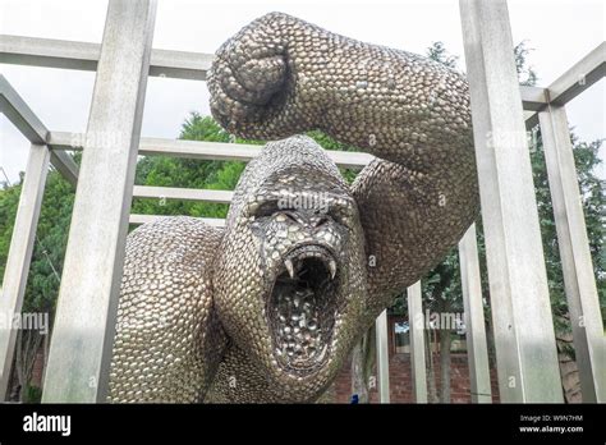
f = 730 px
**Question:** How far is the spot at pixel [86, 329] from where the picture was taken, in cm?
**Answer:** 267.6 centimeters

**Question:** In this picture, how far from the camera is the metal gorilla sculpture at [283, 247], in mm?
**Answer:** 3453 millimeters

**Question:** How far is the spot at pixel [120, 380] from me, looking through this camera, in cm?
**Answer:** 365.6 centimeters

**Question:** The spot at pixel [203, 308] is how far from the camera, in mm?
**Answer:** 3803 millimeters

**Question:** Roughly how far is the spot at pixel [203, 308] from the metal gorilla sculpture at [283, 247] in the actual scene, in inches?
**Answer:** 25.1 inches

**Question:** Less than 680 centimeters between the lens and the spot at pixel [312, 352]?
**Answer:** Yes

